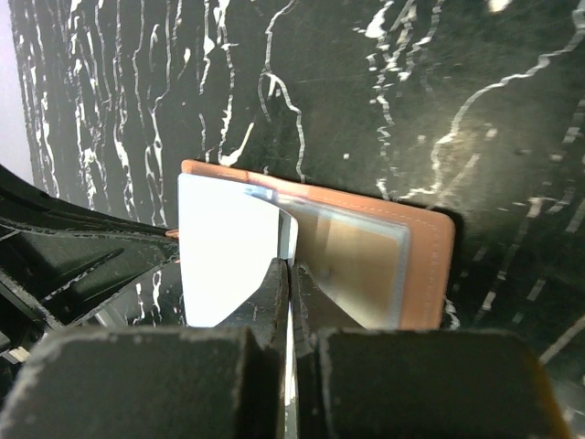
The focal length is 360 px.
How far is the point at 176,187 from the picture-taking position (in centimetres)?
22.9

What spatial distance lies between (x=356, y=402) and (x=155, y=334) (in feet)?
0.065

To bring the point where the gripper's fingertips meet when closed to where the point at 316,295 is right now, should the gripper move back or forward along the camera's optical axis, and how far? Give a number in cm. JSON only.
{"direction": "back", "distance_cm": 4.7}

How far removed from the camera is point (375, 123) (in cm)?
12.4

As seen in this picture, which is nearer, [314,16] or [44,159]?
[314,16]

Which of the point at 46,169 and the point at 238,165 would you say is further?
the point at 46,169

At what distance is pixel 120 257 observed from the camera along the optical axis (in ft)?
0.667

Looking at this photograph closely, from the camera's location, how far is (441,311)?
120 mm

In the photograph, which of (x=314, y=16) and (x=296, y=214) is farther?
(x=296, y=214)

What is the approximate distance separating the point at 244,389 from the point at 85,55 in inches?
13.62

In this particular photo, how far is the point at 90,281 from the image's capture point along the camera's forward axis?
0.662 feet

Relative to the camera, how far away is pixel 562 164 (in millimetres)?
90

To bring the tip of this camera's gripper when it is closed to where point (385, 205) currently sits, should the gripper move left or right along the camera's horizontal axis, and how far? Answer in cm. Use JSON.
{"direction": "right", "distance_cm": 3.3}

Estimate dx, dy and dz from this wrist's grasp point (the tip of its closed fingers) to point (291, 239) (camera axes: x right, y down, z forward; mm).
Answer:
(0, -12, 8)

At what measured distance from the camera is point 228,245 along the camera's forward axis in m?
0.185

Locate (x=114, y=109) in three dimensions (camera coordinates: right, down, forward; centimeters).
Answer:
(-14.0, -8.8, 27.4)

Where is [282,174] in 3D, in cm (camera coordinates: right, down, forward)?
(-0.6, -2.2, 16.1)

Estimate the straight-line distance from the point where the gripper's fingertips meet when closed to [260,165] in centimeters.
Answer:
5.3

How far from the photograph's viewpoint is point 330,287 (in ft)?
0.495

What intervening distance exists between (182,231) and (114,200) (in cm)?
14.3

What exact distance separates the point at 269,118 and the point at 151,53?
11.4 cm

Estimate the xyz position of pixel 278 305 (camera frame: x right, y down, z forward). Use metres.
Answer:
(-0.005, 0.022, 0.094)

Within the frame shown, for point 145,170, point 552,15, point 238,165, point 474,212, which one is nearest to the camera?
point 552,15

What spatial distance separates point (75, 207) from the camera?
20.7cm

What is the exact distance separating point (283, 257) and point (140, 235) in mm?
97

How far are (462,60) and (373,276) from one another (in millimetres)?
76

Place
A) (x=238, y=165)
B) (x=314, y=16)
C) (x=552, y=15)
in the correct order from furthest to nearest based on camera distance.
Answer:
(x=238, y=165)
(x=314, y=16)
(x=552, y=15)
